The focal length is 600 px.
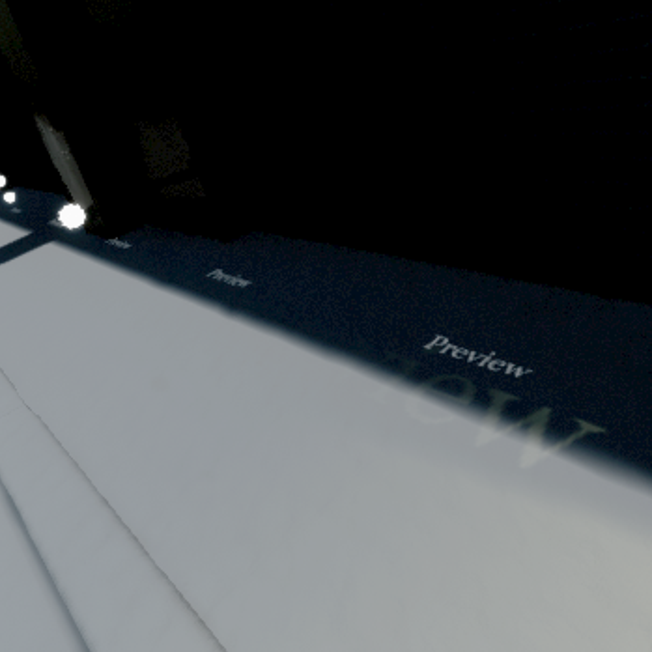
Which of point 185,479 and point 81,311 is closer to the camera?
point 185,479

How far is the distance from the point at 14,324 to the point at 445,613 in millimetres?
5006

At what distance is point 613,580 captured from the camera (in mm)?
2240

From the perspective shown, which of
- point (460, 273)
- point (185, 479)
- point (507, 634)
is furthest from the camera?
point (460, 273)

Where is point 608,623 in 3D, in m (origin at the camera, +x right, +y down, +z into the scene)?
(0.88, 0.92, 2.14)

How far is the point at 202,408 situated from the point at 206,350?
687 mm

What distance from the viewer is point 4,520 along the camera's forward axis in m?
3.58

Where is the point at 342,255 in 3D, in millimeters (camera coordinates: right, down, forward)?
(128, -630, 5056)

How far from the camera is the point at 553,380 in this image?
10.3 feet

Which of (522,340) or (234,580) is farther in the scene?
(522,340)

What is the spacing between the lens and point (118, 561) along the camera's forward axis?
279 centimetres

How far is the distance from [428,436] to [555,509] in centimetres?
66

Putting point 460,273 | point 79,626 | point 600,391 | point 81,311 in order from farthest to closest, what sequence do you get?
point 81,311, point 460,273, point 600,391, point 79,626

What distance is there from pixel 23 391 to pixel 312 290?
2334 mm

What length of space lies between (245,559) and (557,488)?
132 cm

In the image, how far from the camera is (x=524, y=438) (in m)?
2.86

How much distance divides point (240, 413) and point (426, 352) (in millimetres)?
1143

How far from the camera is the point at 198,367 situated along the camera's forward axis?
13.5ft

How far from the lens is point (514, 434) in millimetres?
2890

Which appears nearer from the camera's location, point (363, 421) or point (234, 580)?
point (234, 580)

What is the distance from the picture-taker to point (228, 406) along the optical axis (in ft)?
12.0

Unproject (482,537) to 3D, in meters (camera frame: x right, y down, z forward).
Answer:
(0.59, 0.79, 2.50)

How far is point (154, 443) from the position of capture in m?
3.51
